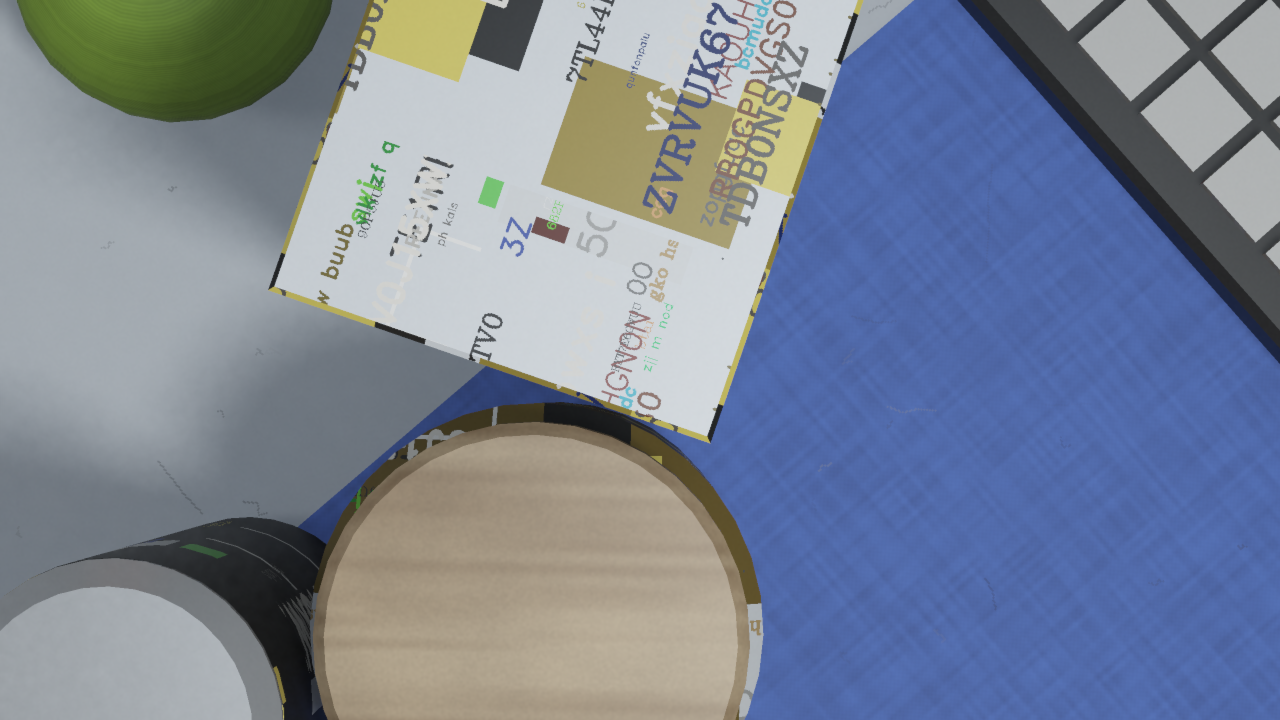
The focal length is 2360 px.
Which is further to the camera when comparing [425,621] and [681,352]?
[425,621]

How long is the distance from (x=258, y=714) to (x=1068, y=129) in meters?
0.224

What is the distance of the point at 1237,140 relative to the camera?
0.479 meters

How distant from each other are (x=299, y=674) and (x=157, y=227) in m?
0.143

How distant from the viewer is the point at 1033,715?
0.491 m

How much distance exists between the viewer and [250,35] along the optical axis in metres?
0.446

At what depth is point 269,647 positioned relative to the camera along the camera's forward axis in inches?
14.45

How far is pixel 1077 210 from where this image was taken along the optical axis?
1.618ft

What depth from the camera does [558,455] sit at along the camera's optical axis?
371 millimetres

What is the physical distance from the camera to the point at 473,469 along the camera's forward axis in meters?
0.371

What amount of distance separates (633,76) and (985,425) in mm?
189

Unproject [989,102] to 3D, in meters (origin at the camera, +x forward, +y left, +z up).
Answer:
(0.494, -0.073, 0.054)

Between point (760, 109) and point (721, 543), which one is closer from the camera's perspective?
point (760, 109)

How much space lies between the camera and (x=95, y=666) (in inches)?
14.10

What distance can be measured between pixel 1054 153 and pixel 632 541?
0.547 ft

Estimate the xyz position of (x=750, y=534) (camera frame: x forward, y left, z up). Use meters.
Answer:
(0.492, -0.023, -0.036)

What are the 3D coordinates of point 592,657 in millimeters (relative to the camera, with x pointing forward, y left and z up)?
(371, 7, -47)

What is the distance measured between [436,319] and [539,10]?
45 millimetres

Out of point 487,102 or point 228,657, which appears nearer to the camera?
point 487,102

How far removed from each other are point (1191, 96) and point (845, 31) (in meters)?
0.172

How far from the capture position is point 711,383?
1.066 ft
